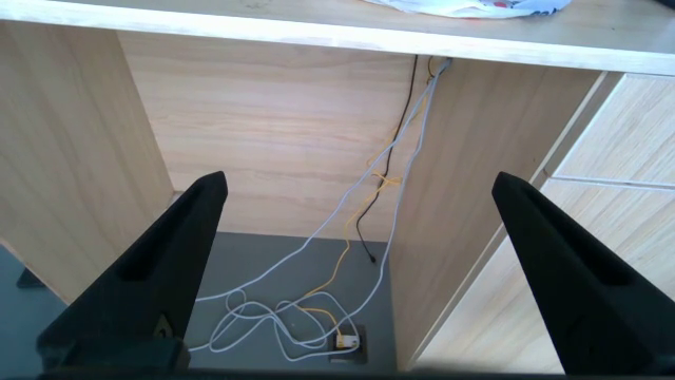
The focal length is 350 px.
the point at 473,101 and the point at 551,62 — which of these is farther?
the point at 473,101

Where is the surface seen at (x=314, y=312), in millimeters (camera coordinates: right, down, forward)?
(-75, 353, 1124)

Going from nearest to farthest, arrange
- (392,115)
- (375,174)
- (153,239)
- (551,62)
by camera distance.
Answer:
(153,239) → (551,62) → (392,115) → (375,174)

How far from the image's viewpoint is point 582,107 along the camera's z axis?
36.4 cm

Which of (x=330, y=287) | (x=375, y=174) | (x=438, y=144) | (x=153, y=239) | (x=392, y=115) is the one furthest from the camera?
(x=330, y=287)

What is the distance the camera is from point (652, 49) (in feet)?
0.991

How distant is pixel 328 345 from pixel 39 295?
88.2 cm

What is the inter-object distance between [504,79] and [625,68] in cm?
23.6

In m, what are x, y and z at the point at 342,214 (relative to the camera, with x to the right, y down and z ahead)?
(0.011, 0.050, 1.198)

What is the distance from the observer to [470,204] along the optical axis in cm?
61.6

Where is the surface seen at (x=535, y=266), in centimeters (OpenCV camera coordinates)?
(5.6, 1.9, 10.3)

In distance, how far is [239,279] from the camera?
117.8cm

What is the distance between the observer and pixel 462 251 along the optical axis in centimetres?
63.8

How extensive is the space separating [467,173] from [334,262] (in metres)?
0.692

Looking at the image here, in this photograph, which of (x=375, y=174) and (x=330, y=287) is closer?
(x=375, y=174)

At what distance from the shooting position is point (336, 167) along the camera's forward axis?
3.467ft

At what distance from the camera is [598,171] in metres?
0.392

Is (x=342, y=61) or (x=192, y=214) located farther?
(x=342, y=61)

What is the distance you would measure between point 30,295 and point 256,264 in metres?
0.662

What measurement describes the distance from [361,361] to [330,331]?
0.121 meters

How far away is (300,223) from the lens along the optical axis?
1.249 meters

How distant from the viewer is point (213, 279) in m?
1.174

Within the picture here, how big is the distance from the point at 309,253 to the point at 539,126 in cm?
92.5
